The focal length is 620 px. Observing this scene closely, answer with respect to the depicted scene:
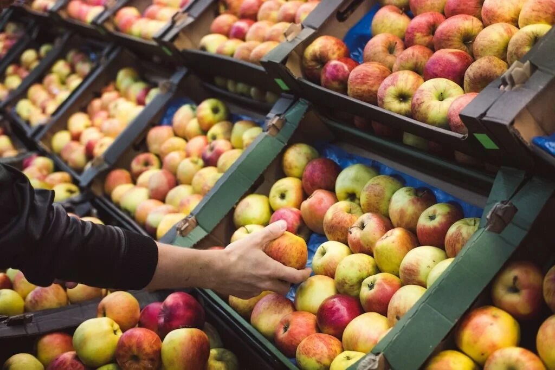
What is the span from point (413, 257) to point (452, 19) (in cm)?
103

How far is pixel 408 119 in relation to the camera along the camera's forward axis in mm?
2279

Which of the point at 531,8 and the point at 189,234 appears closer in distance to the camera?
the point at 531,8

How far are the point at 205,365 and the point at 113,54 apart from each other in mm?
3494

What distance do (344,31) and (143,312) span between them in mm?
1694

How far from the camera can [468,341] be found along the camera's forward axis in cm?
180

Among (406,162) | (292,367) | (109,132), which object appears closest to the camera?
(292,367)

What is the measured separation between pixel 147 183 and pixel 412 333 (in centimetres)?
253

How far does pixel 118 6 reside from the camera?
518 centimetres

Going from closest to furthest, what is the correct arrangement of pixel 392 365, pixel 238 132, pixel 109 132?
pixel 392 365
pixel 238 132
pixel 109 132

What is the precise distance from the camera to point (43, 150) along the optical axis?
17.3 feet

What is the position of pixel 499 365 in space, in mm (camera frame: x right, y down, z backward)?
(608, 494, -1691)

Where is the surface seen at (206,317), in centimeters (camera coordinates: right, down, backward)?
(-33, 60, -283)

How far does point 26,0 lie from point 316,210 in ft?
18.1

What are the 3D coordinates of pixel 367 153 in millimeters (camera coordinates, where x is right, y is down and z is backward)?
(430, -151, -2963)

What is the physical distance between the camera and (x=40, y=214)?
6.24 feet

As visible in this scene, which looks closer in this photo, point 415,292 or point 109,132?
point 415,292

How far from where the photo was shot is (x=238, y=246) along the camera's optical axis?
2242 mm

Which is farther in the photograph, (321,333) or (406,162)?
(406,162)

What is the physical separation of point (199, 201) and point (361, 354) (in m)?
1.63

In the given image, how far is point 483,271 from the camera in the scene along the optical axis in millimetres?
1870

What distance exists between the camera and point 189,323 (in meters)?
2.65

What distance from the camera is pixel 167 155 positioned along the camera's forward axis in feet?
13.3
